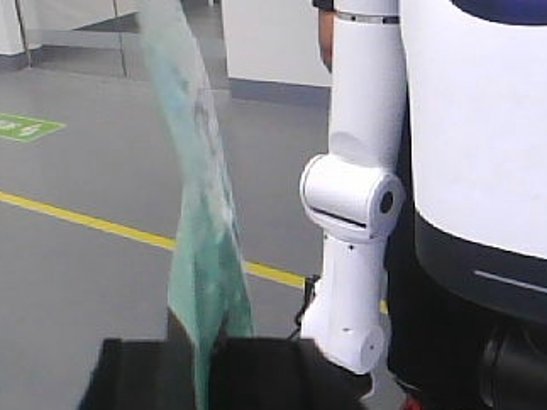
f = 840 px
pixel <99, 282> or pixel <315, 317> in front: Pixel <315, 317>
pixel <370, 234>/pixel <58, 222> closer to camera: Pixel <370, 234>
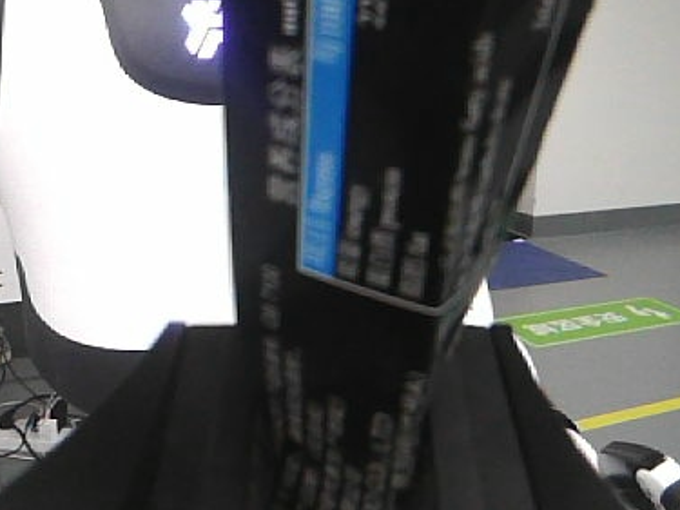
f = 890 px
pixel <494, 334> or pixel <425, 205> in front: Pixel <425, 205>
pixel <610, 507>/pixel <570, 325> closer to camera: Pixel <610, 507>
